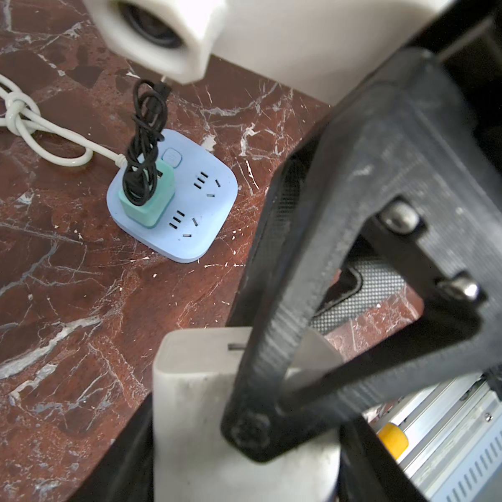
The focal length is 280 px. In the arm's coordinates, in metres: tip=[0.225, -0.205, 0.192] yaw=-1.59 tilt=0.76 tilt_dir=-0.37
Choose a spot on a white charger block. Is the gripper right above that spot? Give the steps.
White charger block: at (202, 471)
Going straight down, the gripper lands at: (251, 409)
Offset right in the image ~ -0.019 m
Offset up in the image ~ -0.007 m
Image right, in the arm's axes = (cos(yaw), sin(yaw)) = (cos(-1.59), sin(-1.59)) = (-0.019, -1.000)
Image up, in the arm's axes = (-sin(yaw), cos(yaw)) = (1.000, -0.019)
Move = offset right * image right + offset up * image up = -0.019 * (-0.019, -1.000) + (-0.007) * (1.000, -0.019) = (-0.007, 0.019) m
New position = tip + move = (0.225, -0.205) + (-0.007, 0.019) = (0.218, -0.186) m
Length of the move = sqrt((-0.007)**2 + 0.019**2) = 0.02025 m
Lined up (within 0.02 m)? 0.02025 >= 0.02, so no
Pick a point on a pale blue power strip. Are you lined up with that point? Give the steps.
Pale blue power strip: at (183, 234)
Going straight down, the gripper lands at: (251, 409)
Offset right in the image ~ -0.016 m
Offset up in the image ~ 0.097 m
Image right, in the arm's axes = (cos(yaw), sin(yaw)) = (cos(-1.59), sin(-1.59)) = (-0.019, -1.000)
Image up, in the arm's axes = (-sin(yaw), cos(yaw)) = (1.000, -0.019)
Move = offset right * image right + offset up * image up = -0.016 * (-0.019, -1.000) + 0.097 * (1.000, -0.019) = (0.097, 0.014) m
New position = tip + move = (0.225, -0.205) + (0.097, 0.014) = (0.322, -0.191) m
Length of the move = sqrt(0.097**2 + 0.014**2) = 0.098 m
Lined up (within 0.02 m)? 0.098 >= 0.02, so no
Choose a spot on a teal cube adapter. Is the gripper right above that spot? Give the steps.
Teal cube adapter: at (146, 213)
Going straight down, the gripper lands at: (251, 409)
Offset right in the image ~ -0.045 m
Offset up in the image ~ 0.097 m
Image right, in the arm's axes = (cos(yaw), sin(yaw)) = (cos(-1.59), sin(-1.59)) = (-0.019, -1.000)
Image up, in the arm's axes = (-sin(yaw), cos(yaw)) = (1.000, -0.019)
Move = offset right * image right + offset up * image up = -0.045 * (-0.019, -1.000) + 0.097 * (1.000, -0.019) = (0.098, 0.043) m
New position = tip + move = (0.225, -0.205) + (0.098, 0.043) = (0.323, -0.162) m
Length of the move = sqrt(0.098**2 + 0.043**2) = 0.107 m
Lined up (within 0.02 m)? 0.107 >= 0.02, so no
